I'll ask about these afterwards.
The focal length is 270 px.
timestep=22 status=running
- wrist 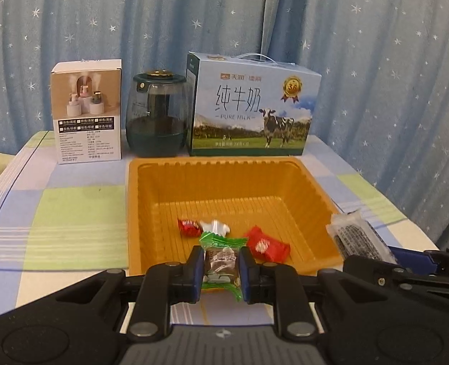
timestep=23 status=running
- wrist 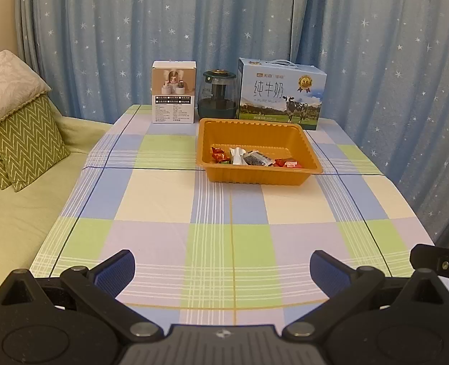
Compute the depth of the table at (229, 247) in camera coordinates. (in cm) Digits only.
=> 45.3
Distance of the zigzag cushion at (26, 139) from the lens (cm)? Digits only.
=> 100.0
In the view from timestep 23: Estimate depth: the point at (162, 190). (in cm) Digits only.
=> 56.2
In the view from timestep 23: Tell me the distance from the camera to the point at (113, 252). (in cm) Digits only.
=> 41.6
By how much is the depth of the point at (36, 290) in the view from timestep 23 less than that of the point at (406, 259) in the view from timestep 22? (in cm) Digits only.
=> 10.5
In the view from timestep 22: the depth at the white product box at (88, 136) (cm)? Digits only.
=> 45.8
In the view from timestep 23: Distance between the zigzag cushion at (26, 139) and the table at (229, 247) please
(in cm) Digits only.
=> 112.9
